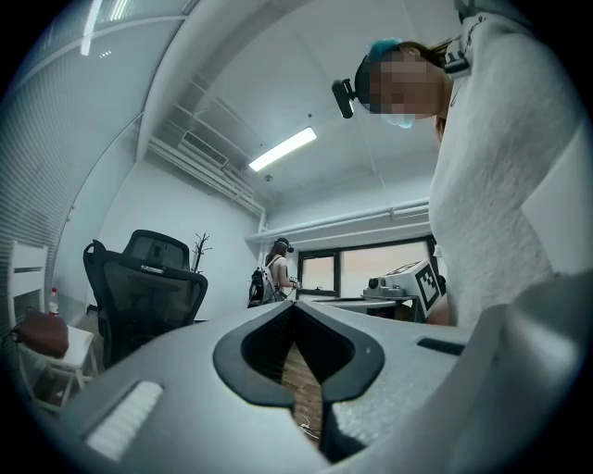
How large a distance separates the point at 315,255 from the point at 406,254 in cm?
178.3

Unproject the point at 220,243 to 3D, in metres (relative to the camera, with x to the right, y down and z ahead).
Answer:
(-1.568, 0.233, 2.782)

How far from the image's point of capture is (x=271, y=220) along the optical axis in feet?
11.676

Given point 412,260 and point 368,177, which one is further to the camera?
point 368,177

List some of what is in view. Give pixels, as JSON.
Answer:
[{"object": "backpack", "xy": [270, 275]}]

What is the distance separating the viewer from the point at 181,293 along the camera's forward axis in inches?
20.57

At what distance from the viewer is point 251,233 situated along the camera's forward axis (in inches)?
141.19

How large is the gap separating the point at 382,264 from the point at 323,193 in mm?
1821

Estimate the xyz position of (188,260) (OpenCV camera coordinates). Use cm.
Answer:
(-53.5, 14.4, 60.2)

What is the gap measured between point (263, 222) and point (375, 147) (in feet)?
9.598

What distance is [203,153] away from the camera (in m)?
2.006

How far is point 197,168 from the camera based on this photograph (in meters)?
2.163

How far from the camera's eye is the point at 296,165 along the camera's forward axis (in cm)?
275.6

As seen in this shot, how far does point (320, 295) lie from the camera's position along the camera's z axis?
8.681 ft

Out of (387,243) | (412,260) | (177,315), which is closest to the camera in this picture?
(177,315)

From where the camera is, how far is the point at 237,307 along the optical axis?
274.7 cm

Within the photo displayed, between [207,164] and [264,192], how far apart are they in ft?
5.183

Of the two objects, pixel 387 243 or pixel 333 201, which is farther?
pixel 333 201
